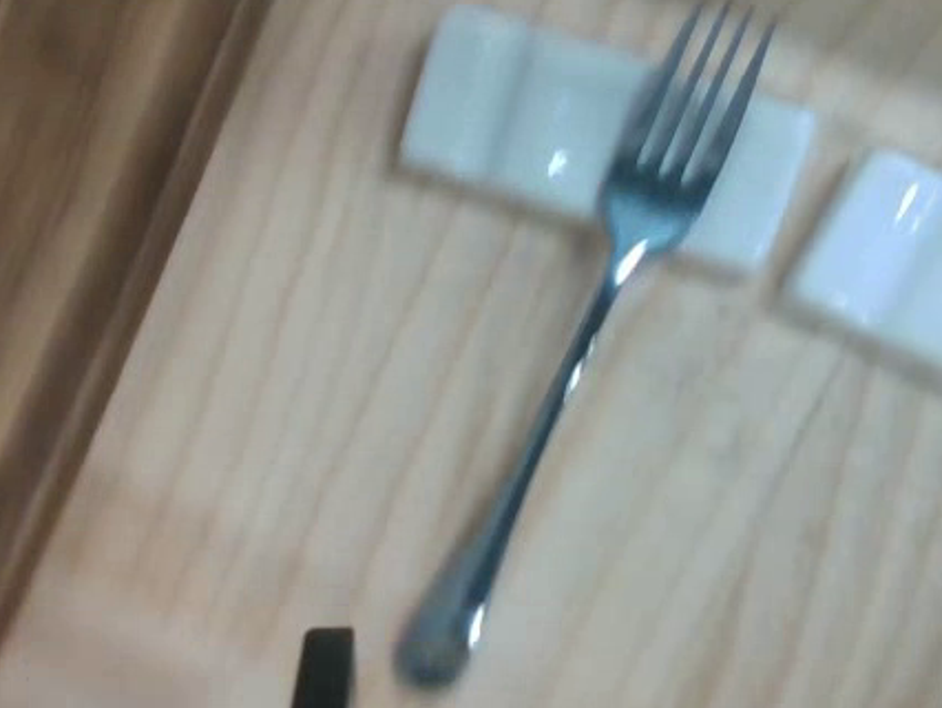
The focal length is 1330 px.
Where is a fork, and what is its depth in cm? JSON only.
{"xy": [673, 147], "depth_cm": 36.0}
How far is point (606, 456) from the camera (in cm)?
38.6
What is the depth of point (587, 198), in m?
0.369
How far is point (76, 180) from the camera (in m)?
0.291
